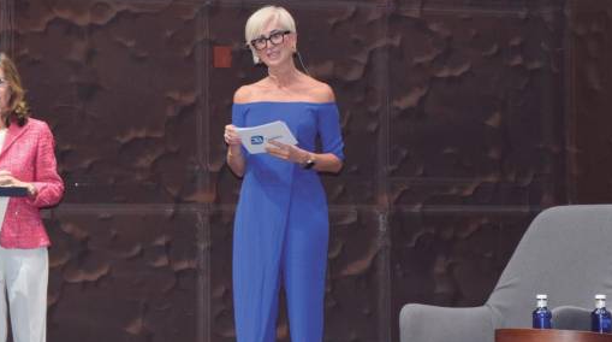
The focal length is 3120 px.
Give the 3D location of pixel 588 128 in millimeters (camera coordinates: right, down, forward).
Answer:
(1558, -235, 17214)

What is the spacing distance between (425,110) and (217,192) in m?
1.50

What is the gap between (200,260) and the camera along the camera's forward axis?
52.5 ft

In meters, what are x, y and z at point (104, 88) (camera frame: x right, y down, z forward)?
(-1.01, -0.41, 15.59)

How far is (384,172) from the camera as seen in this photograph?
16787mm

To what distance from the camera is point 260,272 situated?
1304 centimetres

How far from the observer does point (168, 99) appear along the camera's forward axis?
15.9 m

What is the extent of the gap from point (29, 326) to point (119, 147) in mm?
2519

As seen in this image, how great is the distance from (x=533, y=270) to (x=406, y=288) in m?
4.59

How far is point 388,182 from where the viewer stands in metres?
16.8

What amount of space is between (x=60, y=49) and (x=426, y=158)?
8.13 ft

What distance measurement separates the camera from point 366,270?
16.7 m

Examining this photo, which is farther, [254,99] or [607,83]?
[607,83]

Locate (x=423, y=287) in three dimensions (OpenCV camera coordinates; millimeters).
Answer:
(638, 628, 16869)

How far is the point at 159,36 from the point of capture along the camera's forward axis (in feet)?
52.0

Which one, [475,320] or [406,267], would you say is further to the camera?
[406,267]

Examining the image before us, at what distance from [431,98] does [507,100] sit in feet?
1.83

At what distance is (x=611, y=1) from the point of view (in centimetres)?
1687

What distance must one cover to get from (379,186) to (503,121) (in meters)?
0.97

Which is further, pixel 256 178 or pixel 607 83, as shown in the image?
pixel 607 83

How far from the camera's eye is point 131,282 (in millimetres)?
15724
